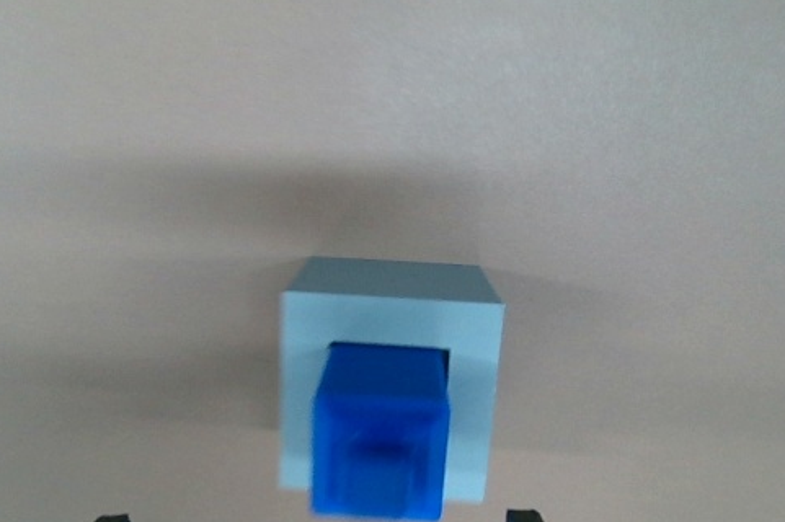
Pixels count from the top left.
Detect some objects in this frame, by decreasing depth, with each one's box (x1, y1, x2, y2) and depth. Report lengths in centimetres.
- light blue box: [279, 258, 504, 502], 25.3 cm
- blue block: [312, 343, 449, 522], 21.0 cm

